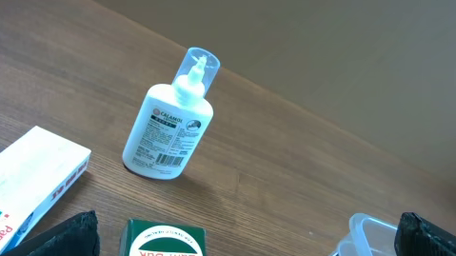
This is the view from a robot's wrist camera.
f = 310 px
Robot, how far are your fingertips from the label at column 170, row 136? Measure in centimeters. 20.2 centimeters
Find the distance between the green Zam-Buk box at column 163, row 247 and the camera. Measure in centimeters. 23.5 centimeters
Operator check: the green Zam-Buk box left or right of TCP? Left
What's the gripper-frame vertical offset between the gripper's line and the green Zam-Buk box? Measure in centimeters. Down by 12.0 centimeters
